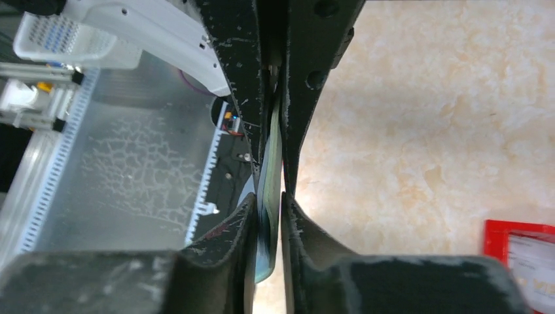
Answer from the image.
more distant: pixel (285, 142) or pixel (65, 152): Pixel (65, 152)
camera range to pixel (448, 149): 43.9 cm
further back: pixel (433, 182) or pixel (243, 33): Pixel (433, 182)
